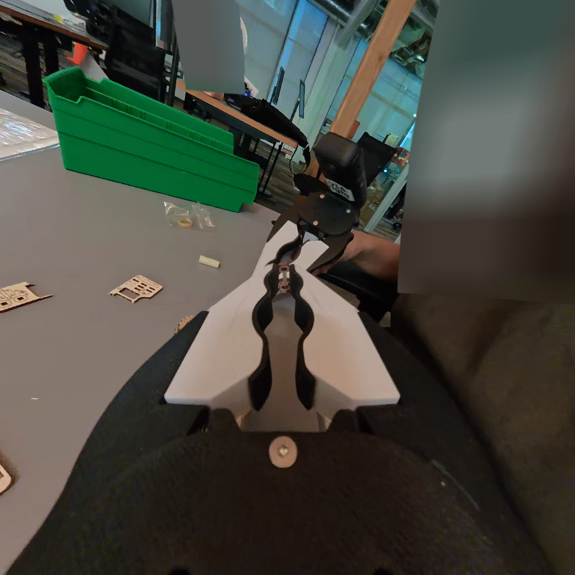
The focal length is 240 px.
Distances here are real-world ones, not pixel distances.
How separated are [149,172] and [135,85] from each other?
304.7 centimetres

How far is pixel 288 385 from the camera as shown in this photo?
230 millimetres

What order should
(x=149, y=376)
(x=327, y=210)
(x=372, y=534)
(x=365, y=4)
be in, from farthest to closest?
(x=365, y=4) > (x=327, y=210) > (x=149, y=376) > (x=372, y=534)

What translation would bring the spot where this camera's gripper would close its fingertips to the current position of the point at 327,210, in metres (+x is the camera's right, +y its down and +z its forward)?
(0.049, -0.081, 0.144)

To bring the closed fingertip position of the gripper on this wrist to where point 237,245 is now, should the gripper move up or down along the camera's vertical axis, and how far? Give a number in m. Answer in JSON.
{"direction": "up", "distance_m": 0.053}

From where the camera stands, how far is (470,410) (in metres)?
0.174

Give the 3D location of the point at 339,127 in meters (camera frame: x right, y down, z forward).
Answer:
(0.516, -1.598, 2.408)

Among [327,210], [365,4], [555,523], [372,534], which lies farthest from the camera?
[365,4]

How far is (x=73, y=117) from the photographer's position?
30.7cm

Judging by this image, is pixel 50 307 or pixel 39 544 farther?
pixel 50 307

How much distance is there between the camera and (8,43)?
3.083 meters

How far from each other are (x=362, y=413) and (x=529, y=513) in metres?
0.164

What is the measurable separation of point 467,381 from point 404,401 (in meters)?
0.164

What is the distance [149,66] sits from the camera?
2.387 m

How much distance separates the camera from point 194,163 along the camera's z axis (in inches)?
15.47

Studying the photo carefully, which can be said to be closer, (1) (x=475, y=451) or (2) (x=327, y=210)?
(1) (x=475, y=451)

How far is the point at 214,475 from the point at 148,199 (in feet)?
1.405

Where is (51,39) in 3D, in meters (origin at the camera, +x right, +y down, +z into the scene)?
(-1.769, -1.861, 1.808)

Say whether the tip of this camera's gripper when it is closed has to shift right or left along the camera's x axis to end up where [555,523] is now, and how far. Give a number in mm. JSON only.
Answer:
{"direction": "right", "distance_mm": 138}

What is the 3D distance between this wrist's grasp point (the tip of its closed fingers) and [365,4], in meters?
5.002

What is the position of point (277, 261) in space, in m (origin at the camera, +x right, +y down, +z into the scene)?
(-0.012, -0.031, 0.293)

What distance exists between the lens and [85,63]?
2.145m

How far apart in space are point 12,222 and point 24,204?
0.038 m

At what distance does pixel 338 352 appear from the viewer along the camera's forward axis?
0.255ft

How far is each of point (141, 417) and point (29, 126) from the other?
0.584 metres

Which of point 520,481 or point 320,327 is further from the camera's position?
point 520,481

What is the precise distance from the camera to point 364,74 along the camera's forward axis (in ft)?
7.119
